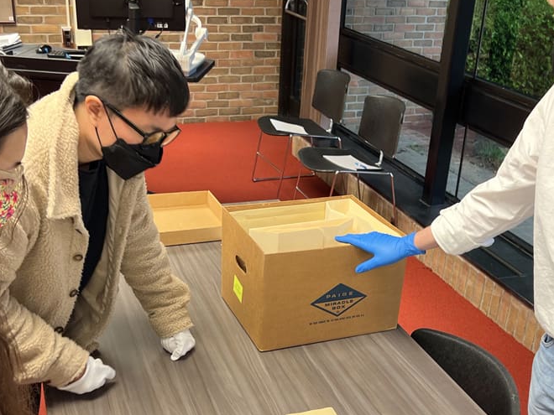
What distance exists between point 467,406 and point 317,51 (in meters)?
4.07

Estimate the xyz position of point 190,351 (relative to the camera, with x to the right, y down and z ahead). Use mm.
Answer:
(-227, 378, 1819)

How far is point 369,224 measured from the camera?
208 cm

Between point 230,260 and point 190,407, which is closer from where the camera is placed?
point 190,407

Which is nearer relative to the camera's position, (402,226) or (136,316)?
(136,316)

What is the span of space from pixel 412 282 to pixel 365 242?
2.21 m

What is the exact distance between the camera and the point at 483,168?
422cm

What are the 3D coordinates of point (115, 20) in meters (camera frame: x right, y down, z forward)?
(-1.02, -1.18, 4.62)

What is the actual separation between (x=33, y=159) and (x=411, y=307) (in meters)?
2.55

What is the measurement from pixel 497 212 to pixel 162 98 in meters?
0.88

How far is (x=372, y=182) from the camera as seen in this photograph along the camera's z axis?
4.83m

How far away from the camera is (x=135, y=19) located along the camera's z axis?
460 cm

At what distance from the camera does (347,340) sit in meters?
1.91

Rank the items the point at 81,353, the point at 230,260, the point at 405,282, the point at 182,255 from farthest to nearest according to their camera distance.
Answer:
1. the point at 405,282
2. the point at 182,255
3. the point at 230,260
4. the point at 81,353

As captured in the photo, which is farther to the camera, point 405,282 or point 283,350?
point 405,282

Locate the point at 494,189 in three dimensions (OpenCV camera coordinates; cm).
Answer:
(55, -5, 178)

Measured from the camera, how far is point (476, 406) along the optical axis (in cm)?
166

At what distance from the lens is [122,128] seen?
164cm

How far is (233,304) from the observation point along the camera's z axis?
2.01 meters

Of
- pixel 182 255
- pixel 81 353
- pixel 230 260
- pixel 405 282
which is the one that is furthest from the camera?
pixel 405 282

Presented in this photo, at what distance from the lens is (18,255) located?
1473mm

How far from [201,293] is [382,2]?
368 cm

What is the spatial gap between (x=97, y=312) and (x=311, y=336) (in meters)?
0.56
